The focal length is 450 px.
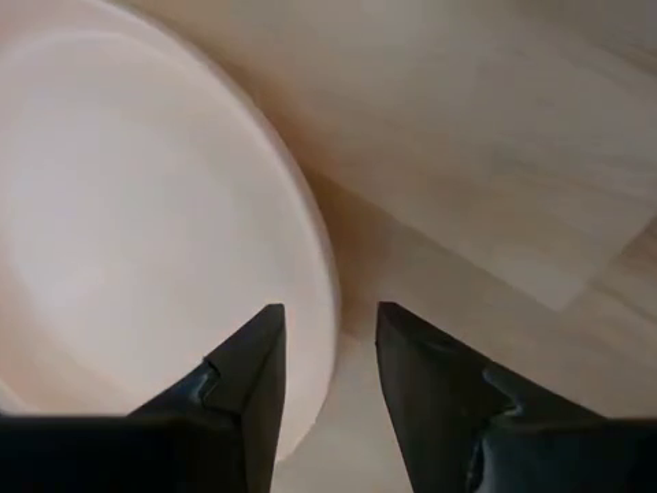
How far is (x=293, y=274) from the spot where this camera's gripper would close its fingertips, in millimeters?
30

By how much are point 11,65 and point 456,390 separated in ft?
0.540

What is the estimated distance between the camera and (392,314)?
0.098 meters

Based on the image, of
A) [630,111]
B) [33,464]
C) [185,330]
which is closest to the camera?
[33,464]

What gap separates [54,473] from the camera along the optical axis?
0.034 metres

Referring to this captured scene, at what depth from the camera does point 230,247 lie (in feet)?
0.461

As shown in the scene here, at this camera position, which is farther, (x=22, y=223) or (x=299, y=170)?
(x=22, y=223)

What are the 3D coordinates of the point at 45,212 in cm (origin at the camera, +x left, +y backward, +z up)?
(10.8, -16.2, 1.3)

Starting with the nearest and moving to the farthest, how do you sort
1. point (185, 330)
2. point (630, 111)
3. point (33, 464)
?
1. point (33, 464)
2. point (630, 111)
3. point (185, 330)

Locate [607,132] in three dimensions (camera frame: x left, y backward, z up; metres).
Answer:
(-0.063, -0.105, 0.026)

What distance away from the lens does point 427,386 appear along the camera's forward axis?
0.079 metres

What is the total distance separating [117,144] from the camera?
14.0 centimetres

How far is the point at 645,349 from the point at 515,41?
3.37 inches

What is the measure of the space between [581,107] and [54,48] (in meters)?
0.149

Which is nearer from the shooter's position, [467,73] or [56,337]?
[467,73]

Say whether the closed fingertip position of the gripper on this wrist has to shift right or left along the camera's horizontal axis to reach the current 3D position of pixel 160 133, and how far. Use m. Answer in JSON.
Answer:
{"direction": "left", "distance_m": 0.053}

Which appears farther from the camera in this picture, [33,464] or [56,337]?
[56,337]

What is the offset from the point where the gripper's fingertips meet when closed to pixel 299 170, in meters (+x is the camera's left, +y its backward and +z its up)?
(0.010, -0.012, 0.039)

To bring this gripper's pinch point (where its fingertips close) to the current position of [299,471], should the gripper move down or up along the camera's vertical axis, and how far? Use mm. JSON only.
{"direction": "down", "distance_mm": 73}

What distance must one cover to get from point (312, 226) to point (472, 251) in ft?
0.145

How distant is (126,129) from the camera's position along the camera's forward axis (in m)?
0.136

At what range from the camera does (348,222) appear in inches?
5.18

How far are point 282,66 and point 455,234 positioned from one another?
65mm

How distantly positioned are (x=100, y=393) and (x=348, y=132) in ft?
0.513

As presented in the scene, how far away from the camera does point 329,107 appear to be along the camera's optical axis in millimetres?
120

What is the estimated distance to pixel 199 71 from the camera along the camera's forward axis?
0.391 feet

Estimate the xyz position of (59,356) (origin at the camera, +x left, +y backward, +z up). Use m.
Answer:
(0.119, -0.187, -0.049)
